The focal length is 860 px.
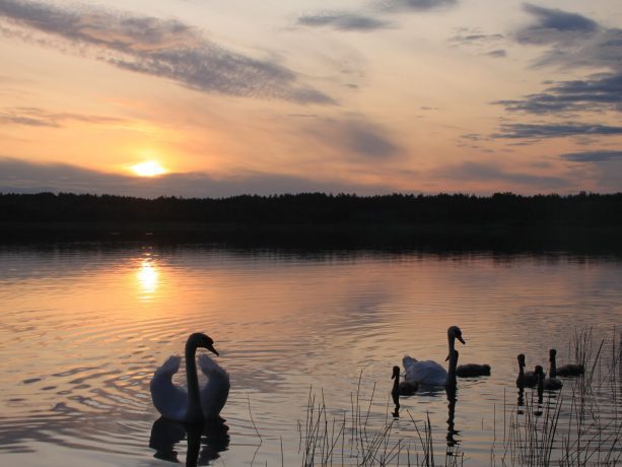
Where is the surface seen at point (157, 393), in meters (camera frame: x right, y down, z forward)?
(-2.07, 2.16, 11.68)

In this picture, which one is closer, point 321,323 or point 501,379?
point 501,379

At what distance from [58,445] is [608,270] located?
2836cm

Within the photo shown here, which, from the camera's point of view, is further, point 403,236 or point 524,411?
point 403,236

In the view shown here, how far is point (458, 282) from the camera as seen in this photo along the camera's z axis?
29.0 m

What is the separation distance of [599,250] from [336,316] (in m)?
34.4

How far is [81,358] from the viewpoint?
15.3 m

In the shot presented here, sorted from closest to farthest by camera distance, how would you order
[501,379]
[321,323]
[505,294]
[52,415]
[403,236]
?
[52,415] < [501,379] < [321,323] < [505,294] < [403,236]

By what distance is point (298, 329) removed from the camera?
61.2ft

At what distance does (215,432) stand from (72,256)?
33253mm

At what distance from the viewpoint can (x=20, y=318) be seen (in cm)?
2038

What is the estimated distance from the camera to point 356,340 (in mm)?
17202

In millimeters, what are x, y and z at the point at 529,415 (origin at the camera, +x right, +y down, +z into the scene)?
(2601, 2172, 10223)

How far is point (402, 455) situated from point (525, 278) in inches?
873

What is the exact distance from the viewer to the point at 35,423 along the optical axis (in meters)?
11.1

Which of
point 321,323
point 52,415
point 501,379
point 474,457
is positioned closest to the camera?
point 474,457

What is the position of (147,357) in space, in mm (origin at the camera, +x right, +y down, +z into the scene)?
(-2926, 2228, 15526)

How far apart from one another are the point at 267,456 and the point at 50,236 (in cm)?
6512

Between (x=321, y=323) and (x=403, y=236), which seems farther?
(x=403, y=236)

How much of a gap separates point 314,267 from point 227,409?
2411cm

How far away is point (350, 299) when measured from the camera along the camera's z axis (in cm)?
2412

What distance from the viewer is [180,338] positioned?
58.1 ft

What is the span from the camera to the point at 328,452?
954cm
